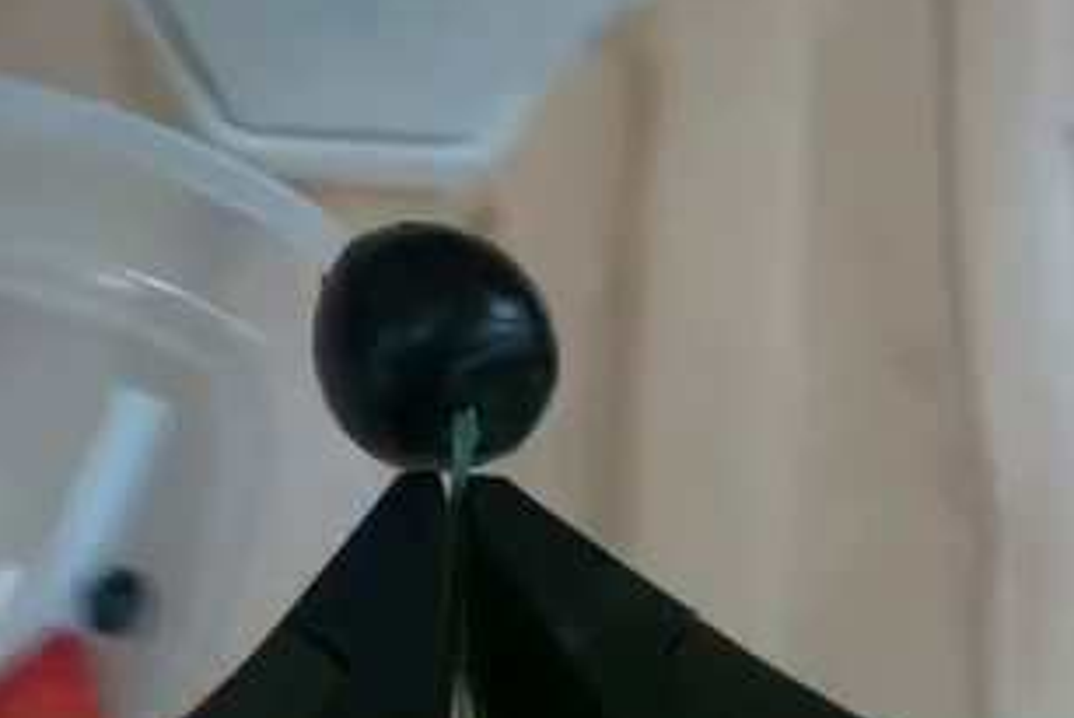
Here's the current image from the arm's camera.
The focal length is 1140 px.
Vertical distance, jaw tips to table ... 6.9 inches
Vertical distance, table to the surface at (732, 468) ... 0.0 inches
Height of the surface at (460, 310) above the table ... 7.1 inches
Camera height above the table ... 11.2 inches
